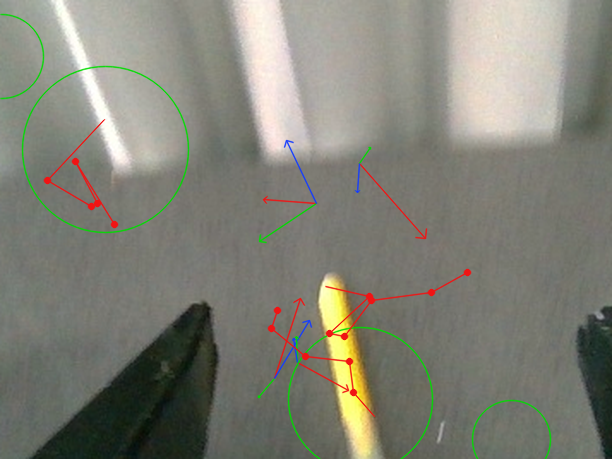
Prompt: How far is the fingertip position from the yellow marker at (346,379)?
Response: roughly 30.7 cm

